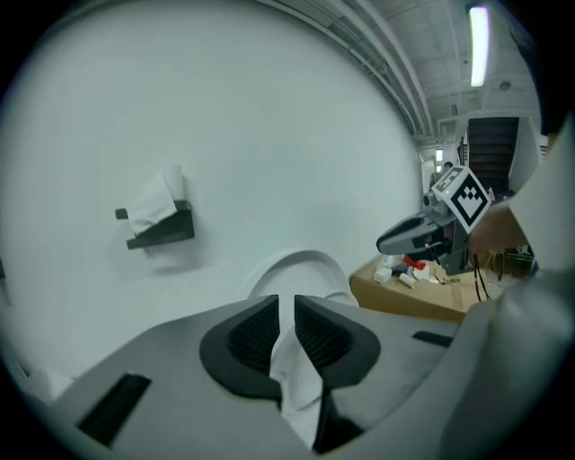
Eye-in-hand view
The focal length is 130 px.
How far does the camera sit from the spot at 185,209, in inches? approximately 10.6 inches
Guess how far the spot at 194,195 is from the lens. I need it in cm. approximately 33.4 centimeters
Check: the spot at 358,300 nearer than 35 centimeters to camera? no
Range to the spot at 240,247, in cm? approximately 42.0 centimeters
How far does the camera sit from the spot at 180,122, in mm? approximately 272 millimeters
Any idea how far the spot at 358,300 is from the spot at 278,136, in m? approximately 0.961 meters
